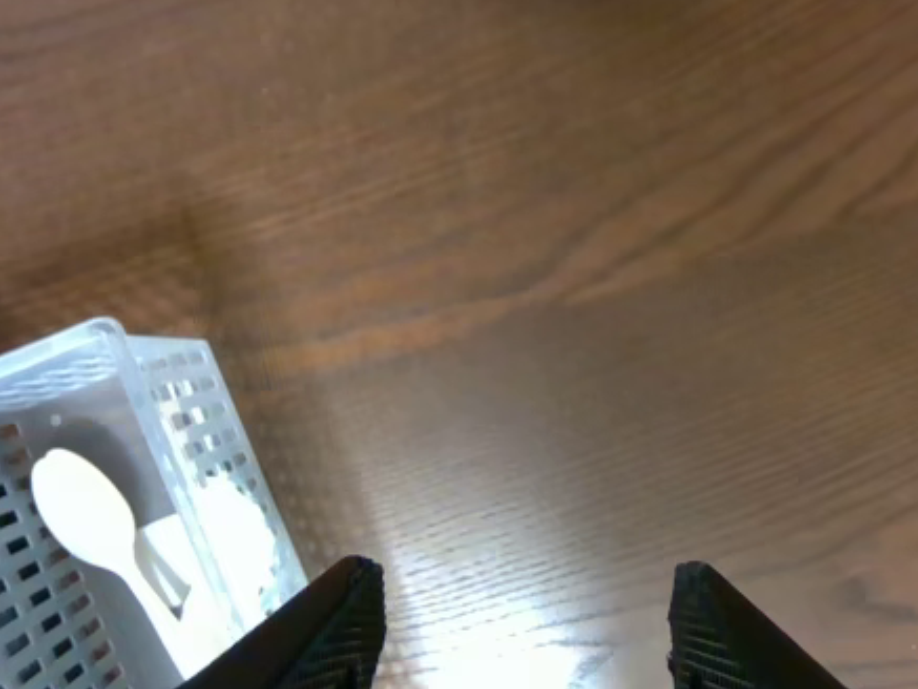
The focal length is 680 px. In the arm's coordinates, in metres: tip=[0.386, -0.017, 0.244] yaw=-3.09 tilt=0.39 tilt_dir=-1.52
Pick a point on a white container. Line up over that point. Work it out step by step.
White container: pixel (51, 662)
Spot straight below the gripper: (525, 410)
Gap right in the picture ≈ -0.220 m
Gap up in the picture ≈ -0.114 m
Picture right, in the arm's axes = (cos(yaw), sin(yaw)) = (cos(-3.09), sin(-3.09)) = (-0.999, -0.052)
Picture up, in the arm's axes = (-sin(yaw), cos(yaw)) = (0.052, -0.999)
Move = gap right × picture right + gap up × picture up = -0.220 × (-0.999, -0.052) + (-0.114) × (0.052, -0.999) = (0.214, 0.125) m
Goal = tip + move = (0.386, -0.017) + (0.214, 0.125) = (0.600, 0.108) m
Distance to move = √(0.214² + 0.125²) = 0.248 m
Already lined up (within 0.02 m)? 0.248 ≥ 0.02, so no
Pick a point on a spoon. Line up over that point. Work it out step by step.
Spoon: pixel (78, 500)
Spot straight below the gripper: (525, 410)
Gap right in the picture ≈ -0.222 m
Gap up in the picture ≈ -0.044 m
Picture right, in the arm's axes = (cos(yaw), sin(yaw)) = (cos(-3.09), sin(-3.09)) = (-0.999, -0.052)
Picture up, in the arm's axes = (-sin(yaw), cos(yaw)) = (0.052, -0.999)
Move = gap right × picture right + gap up × picture up = -0.222 × (-0.999, -0.052) + (-0.044) × (0.052, -0.999) = (0.219, 0.055) m
Goal = tip + move = (0.386, -0.017) + (0.219, 0.055) = (0.605, 0.038) m
Distance to move = √(0.219² + 0.055²) = 0.226 m
Already lined up (within 0.02 m)? 0.226 ≥ 0.02, so no
